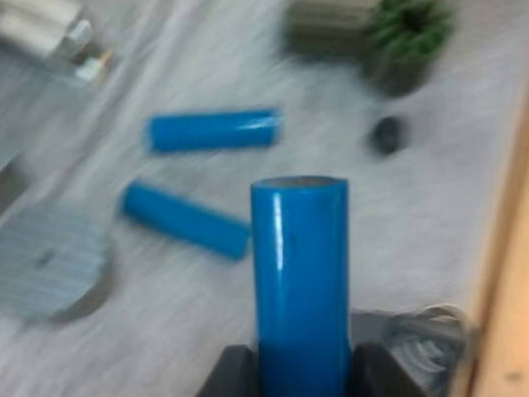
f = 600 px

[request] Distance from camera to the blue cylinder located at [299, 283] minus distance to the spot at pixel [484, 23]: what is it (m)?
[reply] About -0.245 meters
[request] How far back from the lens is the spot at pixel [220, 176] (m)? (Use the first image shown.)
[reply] About 0.306 meters
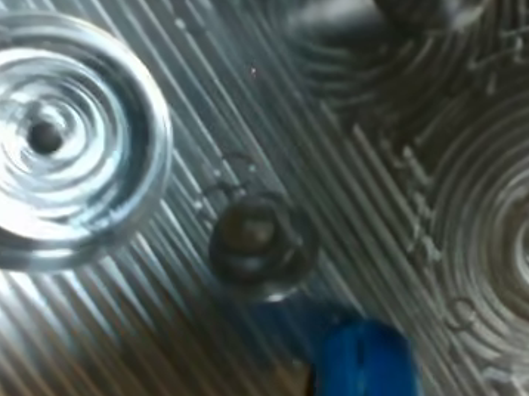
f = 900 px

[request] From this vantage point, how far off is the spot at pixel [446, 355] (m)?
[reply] About 0.158 meters
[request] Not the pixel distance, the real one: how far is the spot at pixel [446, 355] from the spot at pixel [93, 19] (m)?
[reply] About 0.082 meters
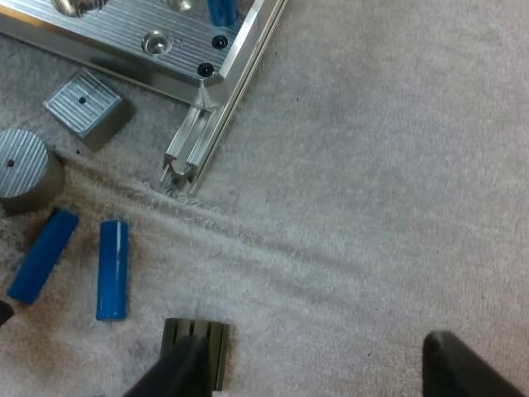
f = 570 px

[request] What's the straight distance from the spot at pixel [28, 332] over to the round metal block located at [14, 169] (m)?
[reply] About 0.107 meters
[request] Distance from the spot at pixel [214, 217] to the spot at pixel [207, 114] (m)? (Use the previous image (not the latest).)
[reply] About 0.017 meters
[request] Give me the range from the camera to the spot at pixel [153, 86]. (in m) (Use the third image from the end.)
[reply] About 0.319 meters
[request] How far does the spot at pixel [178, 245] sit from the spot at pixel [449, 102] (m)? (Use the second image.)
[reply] About 0.052 meters
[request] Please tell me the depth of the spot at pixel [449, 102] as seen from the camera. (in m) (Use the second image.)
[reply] About 0.151 meters
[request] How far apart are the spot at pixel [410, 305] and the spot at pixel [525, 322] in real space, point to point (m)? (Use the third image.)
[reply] About 0.074 meters
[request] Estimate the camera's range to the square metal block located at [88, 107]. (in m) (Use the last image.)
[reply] About 0.397 meters
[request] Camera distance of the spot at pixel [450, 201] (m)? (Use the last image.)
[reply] About 0.396 meters
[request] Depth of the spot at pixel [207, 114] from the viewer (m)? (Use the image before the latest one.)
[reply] About 0.146 meters
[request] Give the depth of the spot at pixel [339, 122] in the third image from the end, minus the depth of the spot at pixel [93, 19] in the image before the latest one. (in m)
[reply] 0.175 meters
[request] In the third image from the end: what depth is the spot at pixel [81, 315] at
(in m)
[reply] About 0.277 meters
